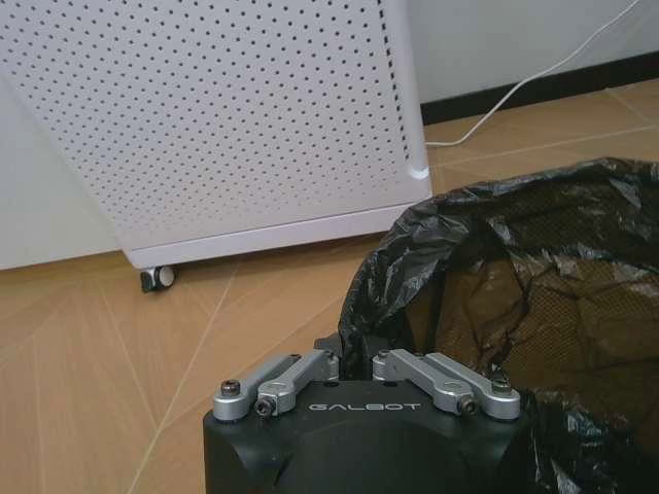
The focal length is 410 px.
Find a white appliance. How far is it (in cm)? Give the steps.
Pixel: (224, 128)
Opposite edges: (49, 136), (422, 136)
Size in the image = 422 - 49 = 373 px
True size ~ 54.8 cm
Depth = focal length * true size / size in the image = 410 * 54.8 / 373 = 60.2 cm
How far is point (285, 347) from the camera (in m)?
0.593
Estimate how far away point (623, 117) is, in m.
0.824
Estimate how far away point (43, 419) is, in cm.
61.4
